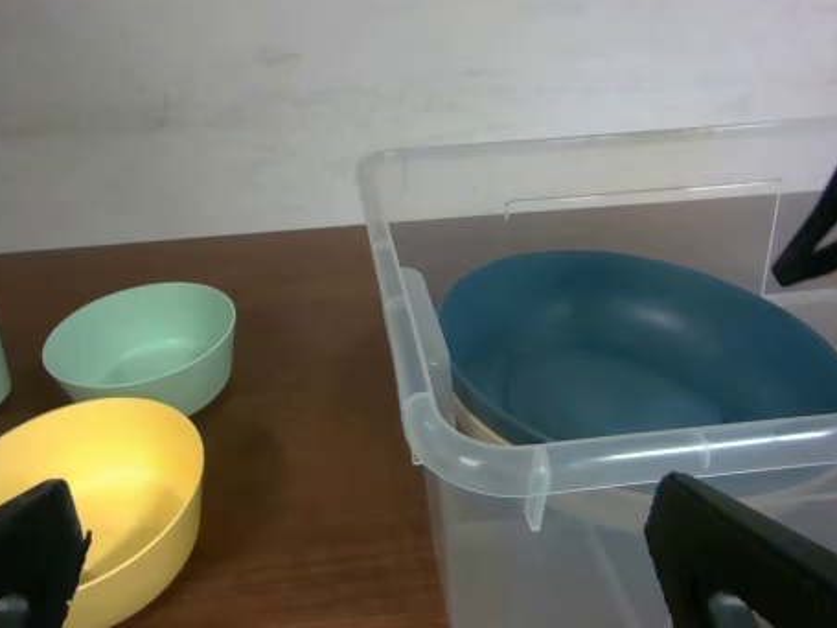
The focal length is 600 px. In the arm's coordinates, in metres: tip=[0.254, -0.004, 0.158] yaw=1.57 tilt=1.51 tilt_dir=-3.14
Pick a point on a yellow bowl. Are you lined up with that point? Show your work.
Yellow bowl: pixel (118, 444)
Where the gripper would land if it went straight down: below the image
Offset right in the image ~ -0.142 m
Offset up in the image ~ 0.171 m
Image right, in the arm's axes = (cos(yaw), sin(yaw)) = (cos(1.57), sin(1.57)) = (0.001, 1.000)
Image up, in the arm's axes = (-sin(yaw), cos(yaw)) = (-1.000, 0.001)
Move = offset right * image right + offset up * image up = -0.142 * (0.001, 1.000) + 0.171 * (-1.000, 0.001) = (-0.171, -0.142) m
Target = tip + move = (0.254, -0.004) + (-0.171, -0.142) = (0.083, -0.146) m
Distance to move = sqrt((-0.171)**2 + (-0.142)**2) = 0.222 m
Lined up (within 0.02 m)? 0.222 >= 0.02, so no
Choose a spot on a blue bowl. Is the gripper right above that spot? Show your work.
Blue bowl: pixel (609, 343)
Where the gripper would land if it went straight down: below the image
Offset right in the image ~ 0.144 m
Offset up in the image ~ 0.250 m
Image right, in the arm's axes = (cos(yaw), sin(yaw)) = (cos(1.57), sin(1.57)) = (0.001, 1.000)
Image up, in the arm's axes = (-sin(yaw), cos(yaw)) = (-1.000, 0.001)
Move = offset right * image right + offset up * image up = 0.144 * (0.001, 1.000) + 0.250 * (-1.000, 0.001) = (-0.250, 0.144) m
Target = tip + move = (0.254, -0.004) + (-0.250, 0.144) = (0.004, 0.140) m
Distance to move = sqrt((-0.250)**2 + 0.144**2) = 0.289 m
Lined up (within 0.02 m)? 0.289 >= 0.02, so no
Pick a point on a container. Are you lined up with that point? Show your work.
Container: pixel (694, 197)
Where the gripper would land if it went straight down: below the image
Offset right in the image ~ 0.214 m
Offset up in the image ~ 0.318 m
Image right, in the arm's axes = (cos(yaw), sin(yaw)) = (cos(1.57), sin(1.57)) = (0.001, 1.000)
Image up, in the arm's axes = (-sin(yaw), cos(yaw)) = (-1.000, 0.001)
Move = offset right * image right + offset up * image up = 0.214 * (0.001, 1.000) + 0.318 * (-1.000, 0.001) = (-0.318, 0.214) m
Target = tip + move = (0.254, -0.004) + (-0.318, 0.214) = (-0.064, 0.210) m
Distance to move = sqrt((-0.318)**2 + 0.214**2) = 0.383 m
Lined up (within 0.02 m)? 0.383 >= 0.02, so no
